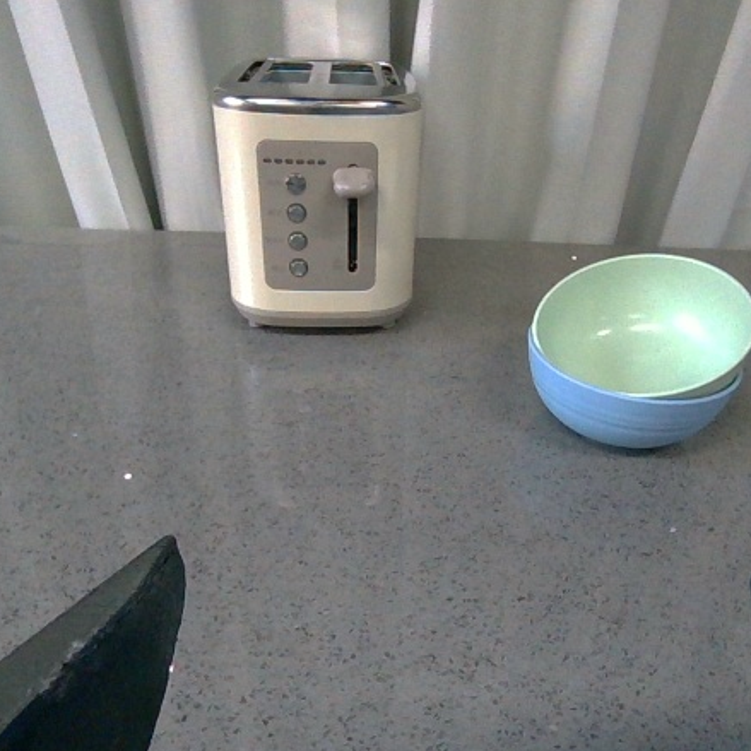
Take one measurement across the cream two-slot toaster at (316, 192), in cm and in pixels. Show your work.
Real span ≈ 14.1 cm
Endpoints: (223, 192), (416, 192)
Span in the image = 416 - 223 = 193 px
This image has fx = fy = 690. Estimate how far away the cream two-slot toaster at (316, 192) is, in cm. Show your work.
Distance from the camera = focal length × real span / span in the image = 690 × 14.1 / 193 = 50.4 cm
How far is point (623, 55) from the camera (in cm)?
66.9
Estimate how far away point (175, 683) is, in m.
0.284
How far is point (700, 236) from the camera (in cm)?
78.5
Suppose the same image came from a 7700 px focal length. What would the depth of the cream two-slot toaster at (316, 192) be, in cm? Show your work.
Distance from the camera = focal length × real span / span in the image = 7700 × 14.1 / 193 = 562.5 cm
